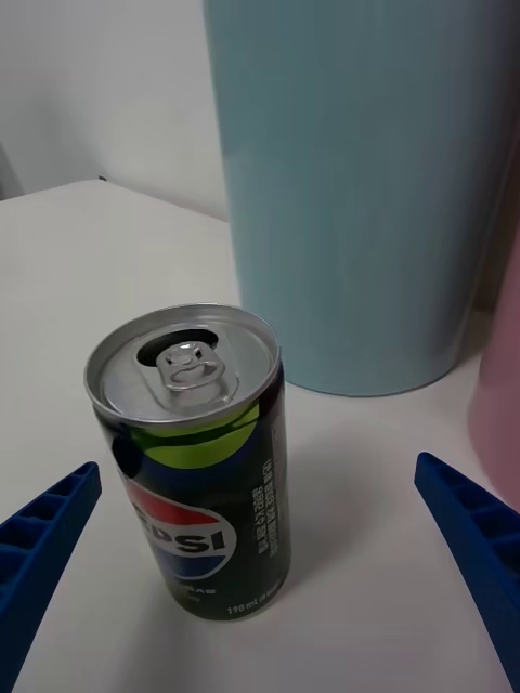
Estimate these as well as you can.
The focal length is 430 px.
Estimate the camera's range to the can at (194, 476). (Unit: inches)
4.1in
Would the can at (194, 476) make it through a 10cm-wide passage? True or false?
true
